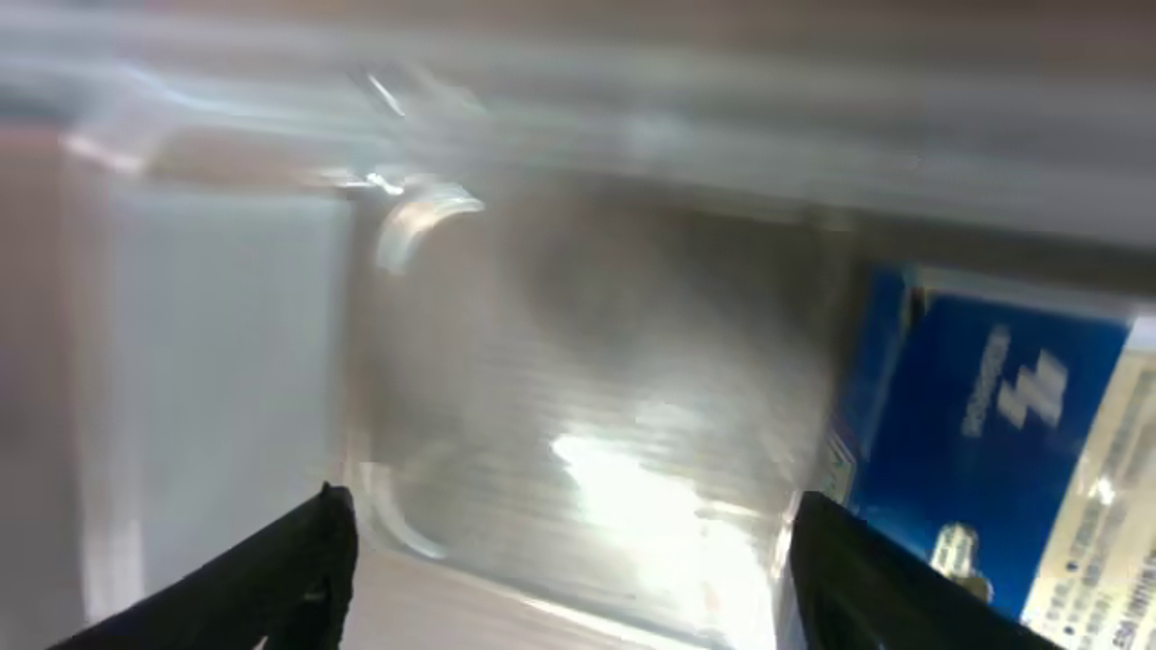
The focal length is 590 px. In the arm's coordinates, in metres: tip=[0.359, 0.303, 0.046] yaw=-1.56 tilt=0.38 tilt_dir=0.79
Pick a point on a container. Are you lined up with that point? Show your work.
Container: at (215, 362)
Where the gripper would land: (630, 433)
Error right in the image ≈ -0.126 m
Error up in the image ≈ 0.010 m
Image right, in the arm's axes = (cos(yaw), sin(yaw)) = (cos(-1.56), sin(-1.56)) = (0.011, -1.000)
Image up, in the arm's axes = (-sin(yaw), cos(yaw)) = (1.000, 0.011)
Move = error right · image right + error up · image up = -0.126 · (0.011, -1.000) + 0.010 · (1.000, 0.011) = (0.009, 0.126) m
Goal = tip + move = (0.359, 0.303) + (0.009, 0.126) = (0.368, 0.429) m
Distance to move = √(0.009² + 0.126²) = 0.126 m
Lined up (within 0.02 m)? 0.126 ≥ 0.02, so no
